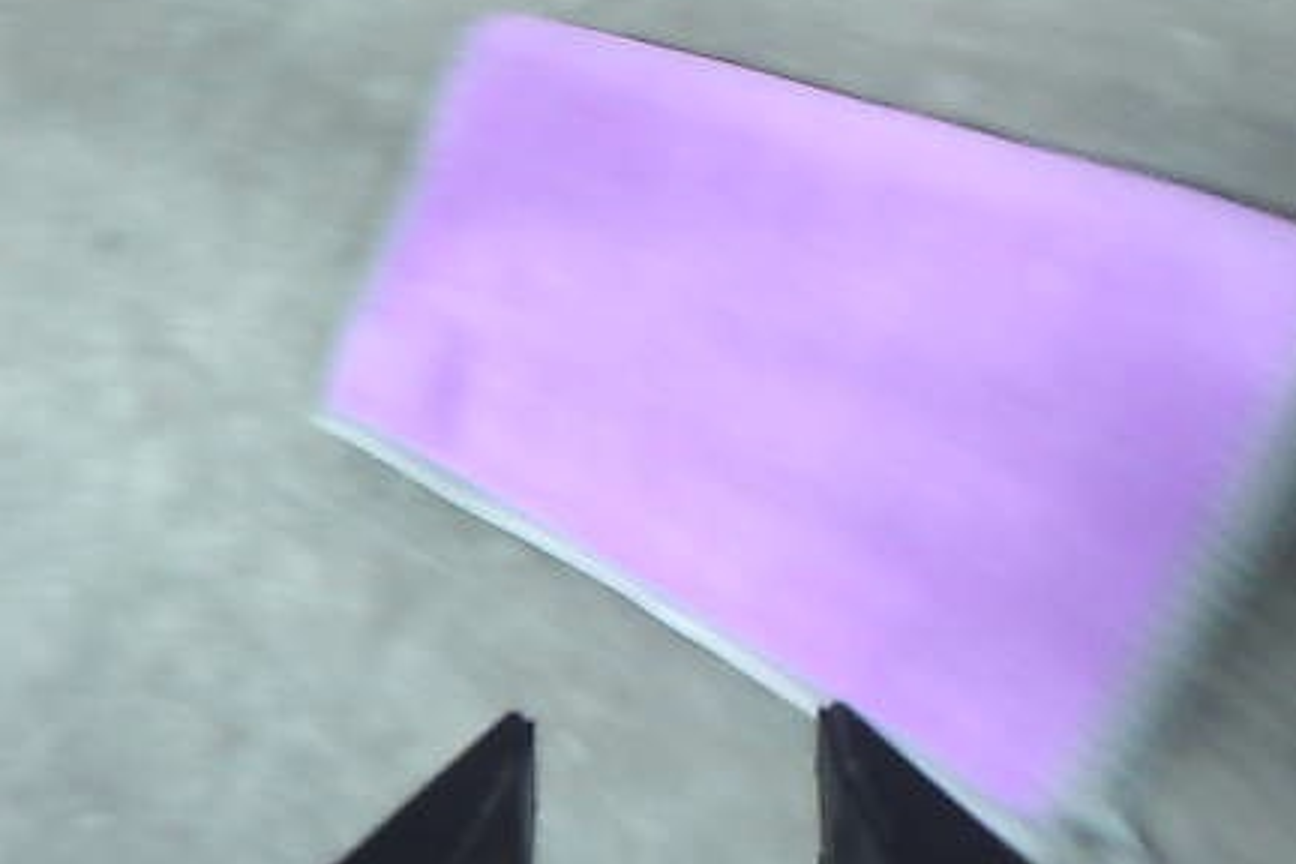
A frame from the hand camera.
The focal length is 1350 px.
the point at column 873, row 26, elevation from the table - 0.000 metres
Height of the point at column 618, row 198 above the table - 0.016 metres
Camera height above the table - 0.260 metres
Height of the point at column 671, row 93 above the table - 0.017 metres
